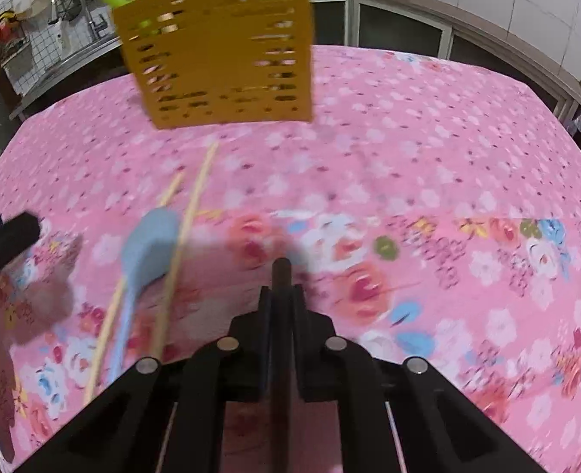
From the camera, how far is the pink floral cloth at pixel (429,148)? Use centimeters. Approximately 18.3 cm.
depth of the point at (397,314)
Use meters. 0.123 m, roughly.
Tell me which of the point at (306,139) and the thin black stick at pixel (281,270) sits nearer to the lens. It's the thin black stick at pixel (281,270).
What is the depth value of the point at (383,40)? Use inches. Roughly 35.7 in from the viewpoint.
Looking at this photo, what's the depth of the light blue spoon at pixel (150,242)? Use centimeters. 14.2 cm.
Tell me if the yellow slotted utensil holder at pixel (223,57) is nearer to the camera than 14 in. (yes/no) Yes
